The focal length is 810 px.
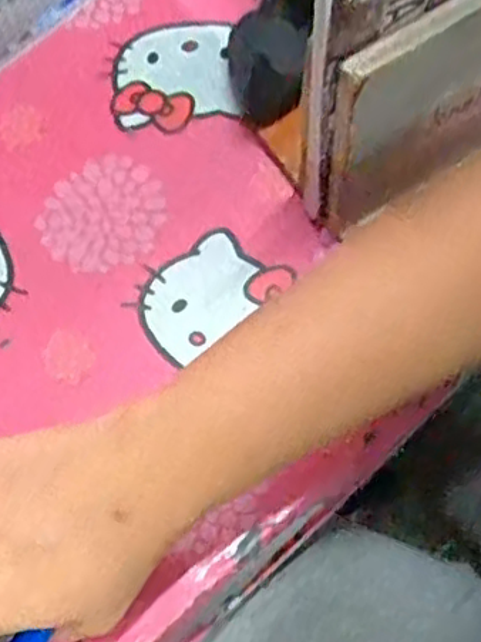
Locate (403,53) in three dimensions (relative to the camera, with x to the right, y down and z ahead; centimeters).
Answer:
(6.2, -10.1, 31.9)

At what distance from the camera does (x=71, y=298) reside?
1.374 feet

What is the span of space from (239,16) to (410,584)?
337 mm

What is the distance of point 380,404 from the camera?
1.016 feet

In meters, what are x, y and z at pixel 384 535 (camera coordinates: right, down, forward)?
(0.094, 0.140, 0.514)

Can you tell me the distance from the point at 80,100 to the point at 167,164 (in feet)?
0.22

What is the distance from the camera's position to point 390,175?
0.40 meters

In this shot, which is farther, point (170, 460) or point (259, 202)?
point (259, 202)

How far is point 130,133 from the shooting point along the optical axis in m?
0.46

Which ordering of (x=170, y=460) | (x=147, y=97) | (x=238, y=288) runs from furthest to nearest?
(x=147, y=97) > (x=238, y=288) > (x=170, y=460)

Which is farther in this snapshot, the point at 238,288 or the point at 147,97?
the point at 147,97

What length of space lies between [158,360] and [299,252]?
9.0cm

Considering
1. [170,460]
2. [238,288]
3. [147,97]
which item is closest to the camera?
[170,460]

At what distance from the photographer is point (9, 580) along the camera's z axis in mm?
290

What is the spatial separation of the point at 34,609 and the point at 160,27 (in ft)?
1.09

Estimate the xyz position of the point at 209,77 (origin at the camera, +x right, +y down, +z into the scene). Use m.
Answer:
(-0.016, -0.132, 0.464)

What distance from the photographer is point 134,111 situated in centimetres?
45.9

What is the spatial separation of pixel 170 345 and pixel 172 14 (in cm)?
20.8

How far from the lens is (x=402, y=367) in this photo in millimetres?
309

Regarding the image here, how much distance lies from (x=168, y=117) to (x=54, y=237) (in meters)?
0.09

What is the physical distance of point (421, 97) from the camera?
352 millimetres

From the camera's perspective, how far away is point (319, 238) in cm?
42.0
